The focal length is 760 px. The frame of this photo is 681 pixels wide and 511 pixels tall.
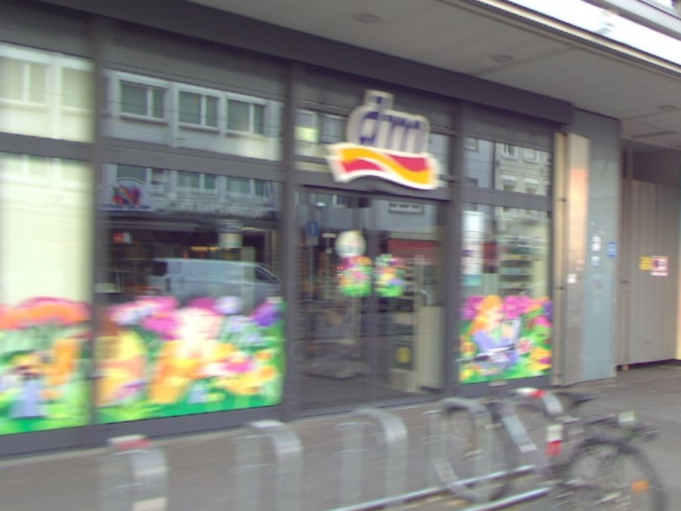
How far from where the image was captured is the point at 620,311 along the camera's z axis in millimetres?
11212

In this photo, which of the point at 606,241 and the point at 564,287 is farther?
the point at 606,241

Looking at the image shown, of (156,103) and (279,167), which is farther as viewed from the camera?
(156,103)

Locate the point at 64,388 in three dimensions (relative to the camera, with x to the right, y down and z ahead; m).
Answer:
(-2.04, 0.96, 5.87)

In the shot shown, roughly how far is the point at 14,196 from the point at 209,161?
1500 mm

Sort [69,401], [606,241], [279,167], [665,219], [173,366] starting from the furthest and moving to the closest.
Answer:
[665,219], [606,241], [279,167], [173,366], [69,401]

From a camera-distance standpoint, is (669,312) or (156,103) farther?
(669,312)

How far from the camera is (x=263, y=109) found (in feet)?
26.4

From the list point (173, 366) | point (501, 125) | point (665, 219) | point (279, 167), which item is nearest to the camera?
point (173, 366)

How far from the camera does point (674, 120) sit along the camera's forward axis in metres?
10.2

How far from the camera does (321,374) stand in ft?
32.0

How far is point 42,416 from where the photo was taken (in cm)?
580

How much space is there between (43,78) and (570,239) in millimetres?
5976

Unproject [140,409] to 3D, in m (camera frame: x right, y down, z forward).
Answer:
(-1.57, 1.18, 6.19)

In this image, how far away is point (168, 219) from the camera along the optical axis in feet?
95.7

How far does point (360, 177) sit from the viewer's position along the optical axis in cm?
740

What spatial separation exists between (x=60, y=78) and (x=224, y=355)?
244cm

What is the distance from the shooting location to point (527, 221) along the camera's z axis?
9595mm

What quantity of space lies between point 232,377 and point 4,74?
9.27 ft

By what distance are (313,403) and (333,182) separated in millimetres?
2169

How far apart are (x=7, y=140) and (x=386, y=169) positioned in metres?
3.37

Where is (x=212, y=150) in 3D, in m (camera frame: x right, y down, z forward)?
(-1.06, -0.85, 6.60)

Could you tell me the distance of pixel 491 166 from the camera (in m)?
11.5
